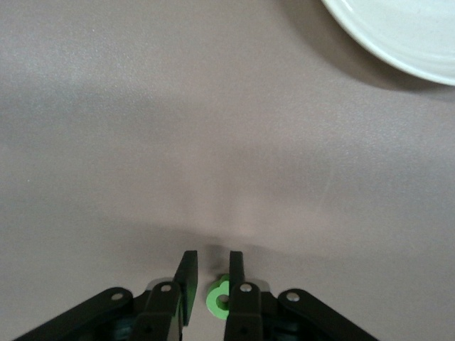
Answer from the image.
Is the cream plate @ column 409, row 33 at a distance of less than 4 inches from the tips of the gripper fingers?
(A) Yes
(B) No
(B)
